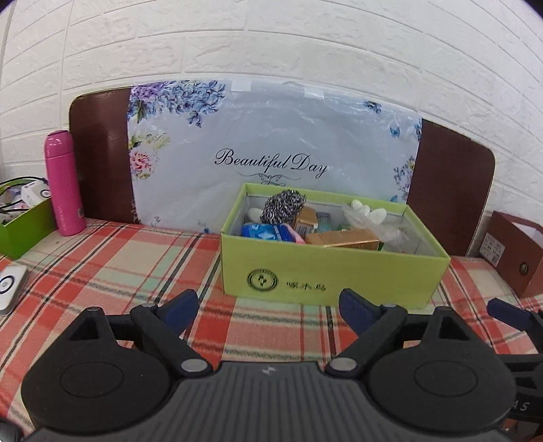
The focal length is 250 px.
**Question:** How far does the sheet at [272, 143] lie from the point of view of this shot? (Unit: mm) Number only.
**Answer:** 368

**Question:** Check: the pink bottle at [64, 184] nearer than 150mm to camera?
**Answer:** No

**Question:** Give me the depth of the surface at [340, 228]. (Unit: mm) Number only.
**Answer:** 411

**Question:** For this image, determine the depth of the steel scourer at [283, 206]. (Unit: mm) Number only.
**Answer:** 329

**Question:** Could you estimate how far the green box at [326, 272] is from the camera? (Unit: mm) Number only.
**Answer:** 273

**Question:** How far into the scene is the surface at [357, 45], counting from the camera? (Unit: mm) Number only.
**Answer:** 306

